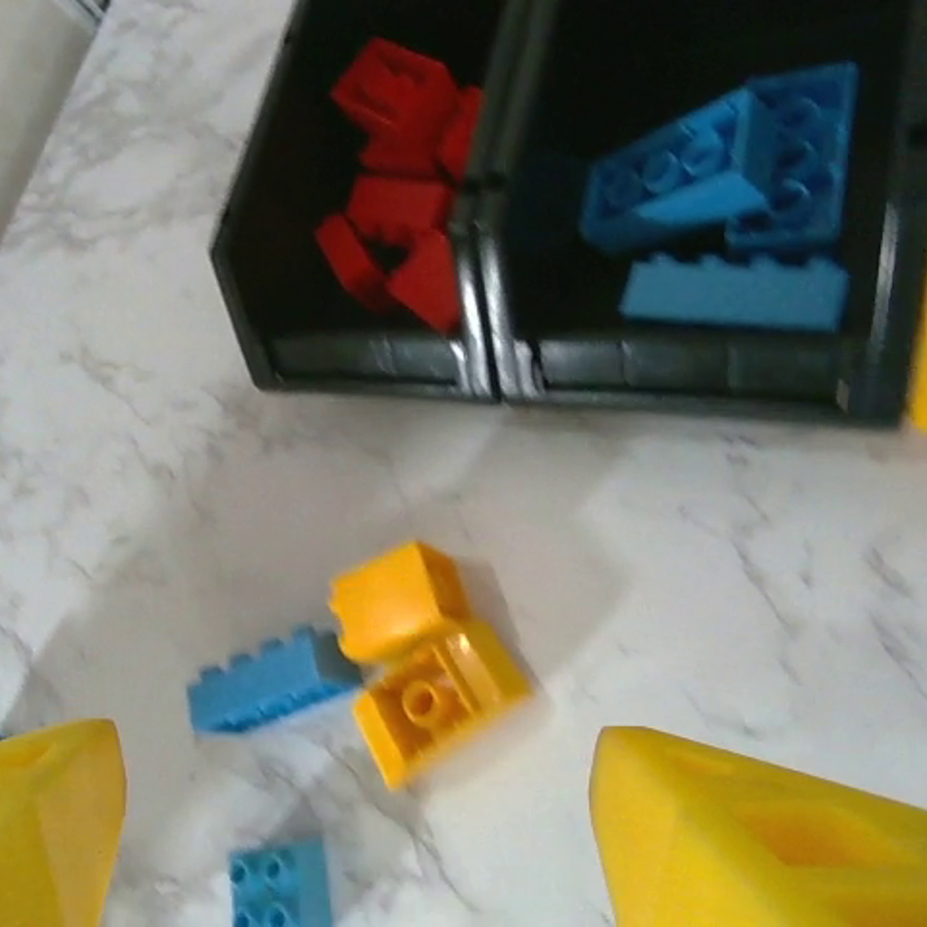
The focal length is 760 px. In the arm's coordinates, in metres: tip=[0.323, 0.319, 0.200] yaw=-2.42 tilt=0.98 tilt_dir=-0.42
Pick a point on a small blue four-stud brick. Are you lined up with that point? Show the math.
Small blue four-stud brick: pixel (279, 883)
Spot straight below the gripper: (668, 794)
Offset right in the picture ≈ -0.131 m
Offset up in the picture ≈ -0.028 m
Picture right, in the arm's axes = (cos(yaw), sin(yaw)) = (cos(-2.42), sin(-2.42)) = (-0.751, -0.661)
Picture up, in the arm's axes = (-sin(yaw), cos(yaw)) = (0.661, -0.751)
Move = offset right × picture right + offset up × picture up = -0.131 × (-0.751, -0.661) + (-0.028) × (0.661, -0.751) = (0.080, 0.108) m
Target = tip + move = (0.323, 0.319) + (0.080, 0.108) = (0.403, 0.427) m
Distance to move = √(0.080² + 0.108²) = 0.134 m
Lined up (within 0.02 m)? 0.134 ≥ 0.02, so no
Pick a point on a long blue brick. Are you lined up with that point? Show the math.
Long blue brick: pixel (271, 680)
Spot straight below the gripper: (668, 794)
Offset right in the picture ≈ -0.131 m
Offset up in the picture ≈ 0.041 m
Picture right, in the arm's axes = (cos(yaw), sin(yaw)) = (cos(-2.42), sin(-2.42)) = (-0.751, -0.661)
Picture up, in the arm's axes = (-sin(yaw), cos(yaw)) = (0.661, -0.751)
Move = offset right × picture right + offset up × picture up = -0.131 × (-0.751, -0.661) + 0.041 × (0.661, -0.751) = (0.125, 0.056) m
Target = tip + move = (0.323, 0.319) + (0.125, 0.056) = (0.448, 0.375) m
Distance to move = √(0.125² + 0.056²) = 0.137 m
Lined up (within 0.02 m)? 0.137 ≥ 0.02, so no
